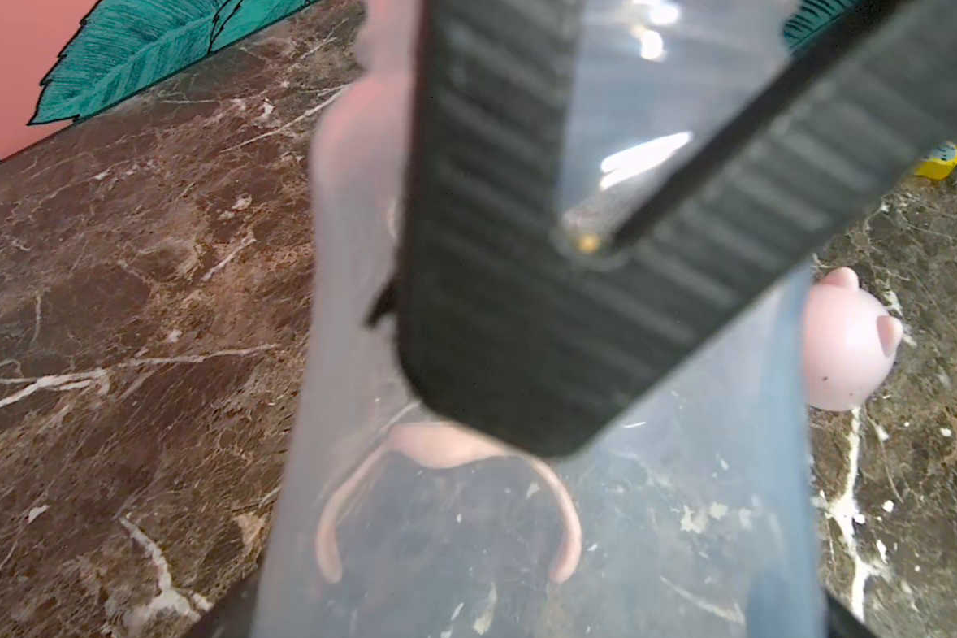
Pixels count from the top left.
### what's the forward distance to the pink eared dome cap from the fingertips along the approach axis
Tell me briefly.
Roughly 19.2 cm ahead of the tips.

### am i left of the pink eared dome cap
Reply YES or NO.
YES

